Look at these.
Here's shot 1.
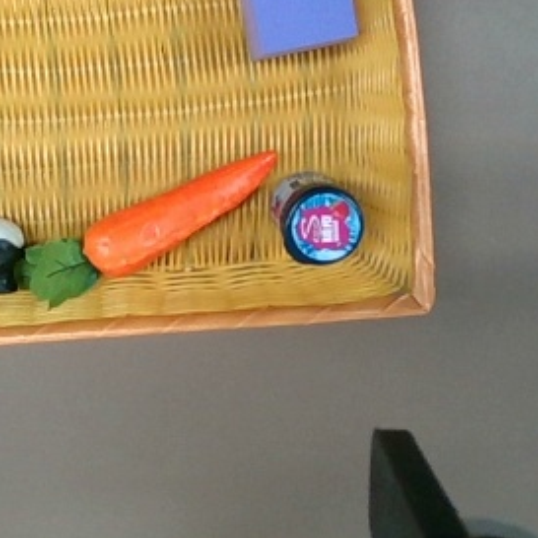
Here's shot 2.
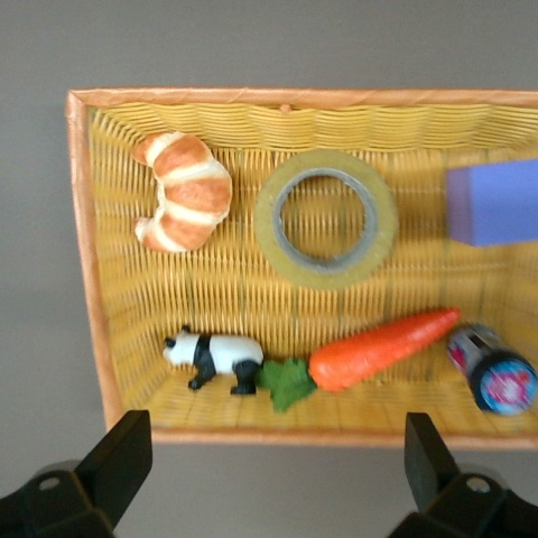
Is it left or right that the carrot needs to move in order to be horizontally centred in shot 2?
left

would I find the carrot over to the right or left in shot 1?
left

